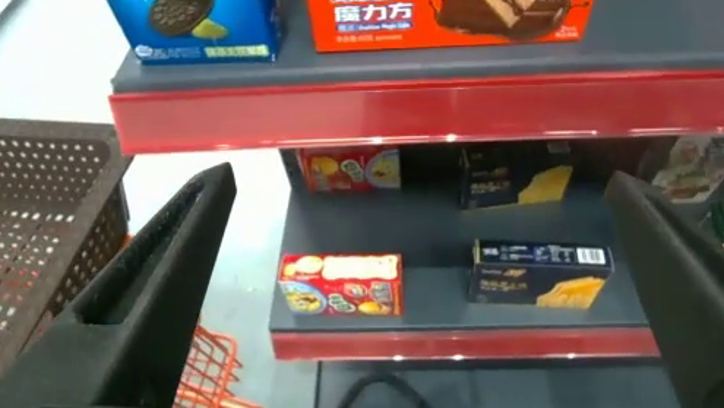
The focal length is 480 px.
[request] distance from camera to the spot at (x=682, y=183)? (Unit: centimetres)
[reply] Roughly 69.0cm from the viewpoint.
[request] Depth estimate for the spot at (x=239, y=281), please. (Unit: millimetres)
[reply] I'd say 1349mm.
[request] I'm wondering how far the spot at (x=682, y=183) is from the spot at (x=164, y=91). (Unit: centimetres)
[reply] Just about 69.7cm.
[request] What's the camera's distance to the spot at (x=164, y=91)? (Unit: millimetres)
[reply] Around 323mm.
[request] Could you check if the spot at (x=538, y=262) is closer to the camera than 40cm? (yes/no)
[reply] no
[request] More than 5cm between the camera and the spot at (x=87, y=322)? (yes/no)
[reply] yes
